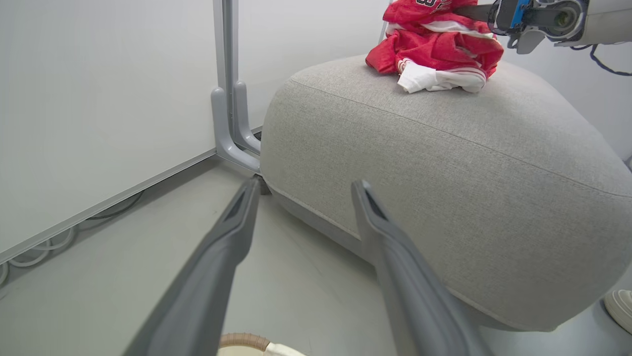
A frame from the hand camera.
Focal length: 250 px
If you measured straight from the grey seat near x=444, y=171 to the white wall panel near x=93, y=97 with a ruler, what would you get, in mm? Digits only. 547
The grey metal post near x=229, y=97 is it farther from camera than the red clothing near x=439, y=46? Yes.
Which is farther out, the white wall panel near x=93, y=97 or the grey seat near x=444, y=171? white wall panel
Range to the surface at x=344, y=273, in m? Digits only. 0.509
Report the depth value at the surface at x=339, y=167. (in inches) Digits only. 15.3
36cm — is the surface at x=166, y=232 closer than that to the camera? No.
